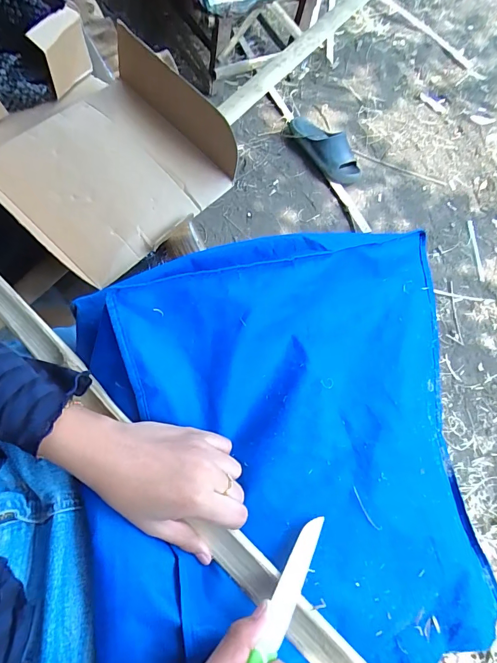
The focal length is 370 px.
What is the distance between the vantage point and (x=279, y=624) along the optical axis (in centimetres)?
27.2

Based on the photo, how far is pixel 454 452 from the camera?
1012mm

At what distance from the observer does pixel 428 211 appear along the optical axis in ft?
4.019

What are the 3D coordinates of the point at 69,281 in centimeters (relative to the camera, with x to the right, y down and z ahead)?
(-24.8, -7.0, 51.8)

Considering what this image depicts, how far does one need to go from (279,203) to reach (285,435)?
0.988 metres

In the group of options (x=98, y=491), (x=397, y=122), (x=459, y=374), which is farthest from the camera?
(x=397, y=122)

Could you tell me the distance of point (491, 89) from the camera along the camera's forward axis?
4.587 feet

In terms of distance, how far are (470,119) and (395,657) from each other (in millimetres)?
1598

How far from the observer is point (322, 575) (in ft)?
0.987

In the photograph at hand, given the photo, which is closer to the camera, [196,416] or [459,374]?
[196,416]

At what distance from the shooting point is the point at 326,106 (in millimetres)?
1340

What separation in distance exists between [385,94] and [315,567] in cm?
155.5

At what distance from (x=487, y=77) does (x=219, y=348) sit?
172.3 cm

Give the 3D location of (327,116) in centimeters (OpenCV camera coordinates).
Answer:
(28.3, -77.4, 134.6)

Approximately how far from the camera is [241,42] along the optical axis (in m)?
1.241

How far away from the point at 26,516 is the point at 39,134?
49.8 cm

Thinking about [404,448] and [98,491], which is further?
[404,448]

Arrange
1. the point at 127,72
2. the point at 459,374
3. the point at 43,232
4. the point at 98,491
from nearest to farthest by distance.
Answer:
the point at 98,491
the point at 43,232
the point at 127,72
the point at 459,374

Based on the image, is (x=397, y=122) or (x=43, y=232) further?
(x=397, y=122)

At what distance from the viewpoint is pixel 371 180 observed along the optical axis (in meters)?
1.262

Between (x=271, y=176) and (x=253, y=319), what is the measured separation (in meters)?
1.023

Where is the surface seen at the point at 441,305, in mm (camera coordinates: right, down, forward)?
(581, -79, 1122)

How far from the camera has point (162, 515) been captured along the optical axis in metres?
0.277
